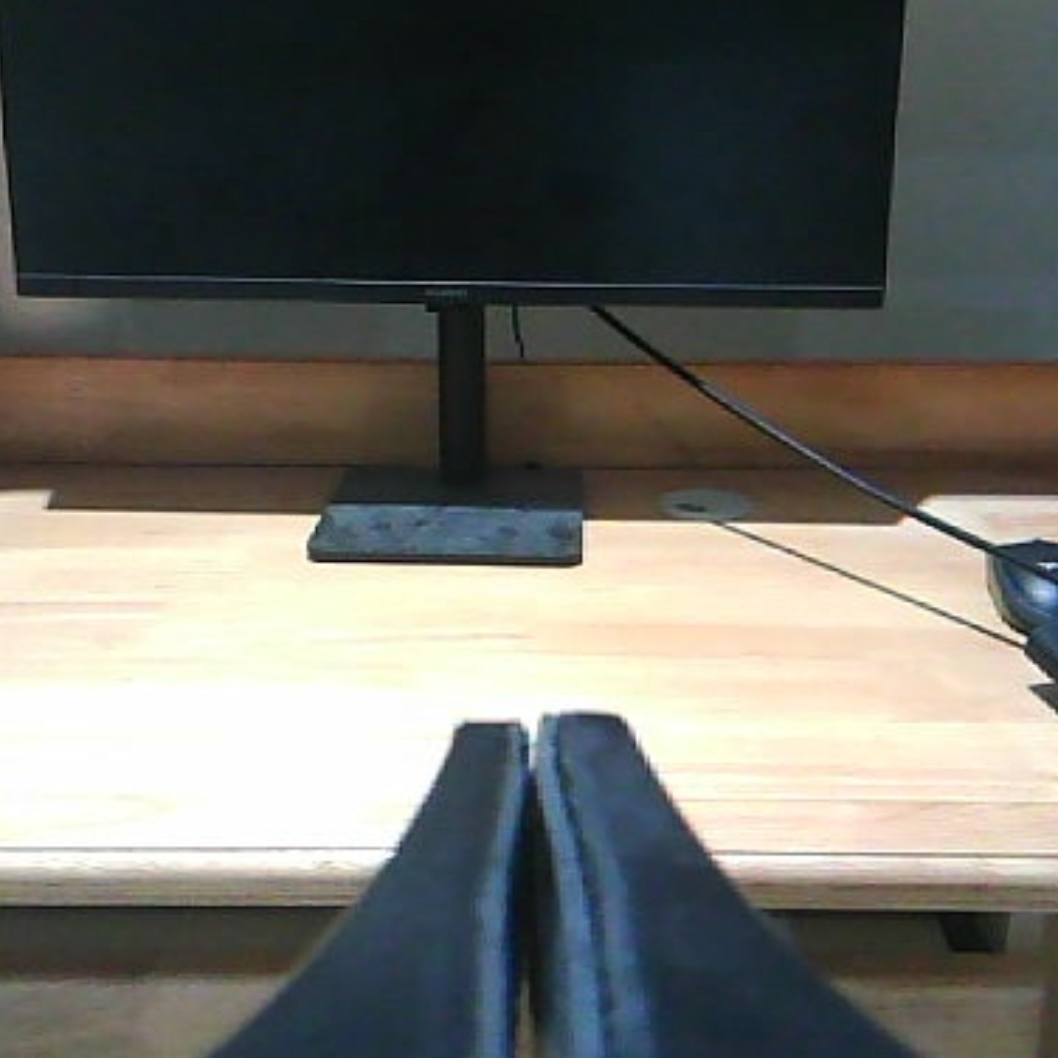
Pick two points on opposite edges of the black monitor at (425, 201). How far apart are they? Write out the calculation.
Physical span ≈ 54.7 cm
Opposite edges: (9, 201), (890, 201)
Span in pixels = 890 - 9 = 881 px
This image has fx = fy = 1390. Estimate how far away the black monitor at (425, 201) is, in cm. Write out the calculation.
Depth = focal length × physical span / span in pixels = 1390 × 54.7 / 881 = 86.3 cm
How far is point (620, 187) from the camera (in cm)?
87.2
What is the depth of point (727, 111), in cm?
85.9
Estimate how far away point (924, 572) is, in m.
0.860
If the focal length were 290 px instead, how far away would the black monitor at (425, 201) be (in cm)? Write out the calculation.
Depth = focal length × physical span / span in pixels = 290 × 54.7 / 881 = 18.0 cm
